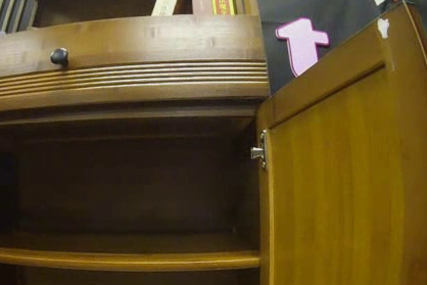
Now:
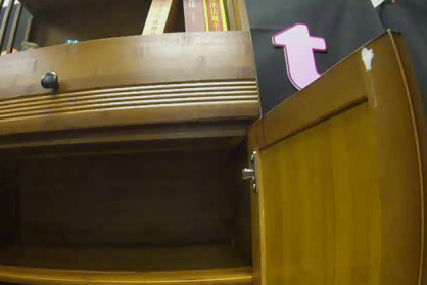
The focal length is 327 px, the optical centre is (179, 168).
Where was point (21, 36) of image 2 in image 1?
[27, 21]
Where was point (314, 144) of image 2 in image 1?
[328, 117]
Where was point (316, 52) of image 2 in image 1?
[318, 46]
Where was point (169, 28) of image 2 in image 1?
[178, 11]
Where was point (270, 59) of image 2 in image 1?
[274, 49]
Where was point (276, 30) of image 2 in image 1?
[280, 23]
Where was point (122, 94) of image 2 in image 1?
[131, 72]
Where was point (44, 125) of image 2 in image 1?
[50, 100]
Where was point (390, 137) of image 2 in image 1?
[409, 100]
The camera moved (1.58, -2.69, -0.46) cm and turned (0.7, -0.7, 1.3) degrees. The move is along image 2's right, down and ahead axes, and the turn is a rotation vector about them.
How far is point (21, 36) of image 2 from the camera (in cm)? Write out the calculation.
In image 1: (27, 21)
Lens distortion: too large to triangulate
Estimated depth ~ 89.8 cm
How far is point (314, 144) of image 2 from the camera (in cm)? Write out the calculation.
In image 1: (328, 117)
Lens distortion: too large to triangulate
Estimated depth ~ 26.3 cm
